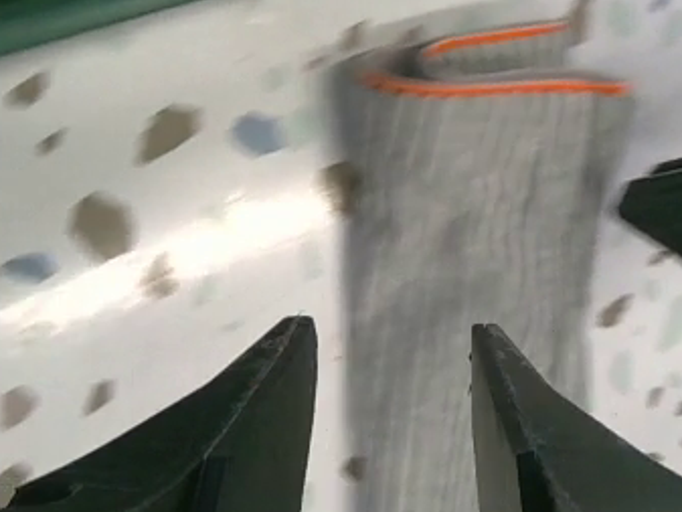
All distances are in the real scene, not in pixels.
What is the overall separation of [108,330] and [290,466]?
0.122 meters

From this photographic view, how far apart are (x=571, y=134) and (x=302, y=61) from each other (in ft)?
0.311

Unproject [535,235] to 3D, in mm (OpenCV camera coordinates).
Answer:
(70, -7, 278)

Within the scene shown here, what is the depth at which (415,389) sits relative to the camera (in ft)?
0.915

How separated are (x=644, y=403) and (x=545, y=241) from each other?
0.108m

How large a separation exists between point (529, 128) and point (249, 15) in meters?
0.095

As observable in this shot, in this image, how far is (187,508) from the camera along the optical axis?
0.236ft

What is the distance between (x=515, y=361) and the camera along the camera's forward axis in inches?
4.61

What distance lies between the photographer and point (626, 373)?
328mm

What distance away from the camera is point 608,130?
0.270 meters

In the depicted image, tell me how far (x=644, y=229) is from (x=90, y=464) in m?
0.187

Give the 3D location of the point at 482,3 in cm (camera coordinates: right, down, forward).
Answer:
(4.7, -8.4, 25.4)

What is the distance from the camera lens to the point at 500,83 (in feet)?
0.771

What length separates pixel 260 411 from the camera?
0.328ft

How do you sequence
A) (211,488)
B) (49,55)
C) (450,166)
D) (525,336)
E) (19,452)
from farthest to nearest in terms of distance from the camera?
(525,336) > (450,166) > (19,452) > (49,55) > (211,488)

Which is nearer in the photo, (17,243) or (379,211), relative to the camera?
(17,243)

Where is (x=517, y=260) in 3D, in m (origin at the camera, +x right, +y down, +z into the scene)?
(0.063, 0.001, 0.280)

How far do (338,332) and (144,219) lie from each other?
73 mm

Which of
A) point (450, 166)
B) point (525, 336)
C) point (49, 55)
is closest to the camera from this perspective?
point (49, 55)

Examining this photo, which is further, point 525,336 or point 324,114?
point 525,336

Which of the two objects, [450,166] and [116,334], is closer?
[116,334]

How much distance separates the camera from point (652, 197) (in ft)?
0.740

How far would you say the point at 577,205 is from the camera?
0.281 m
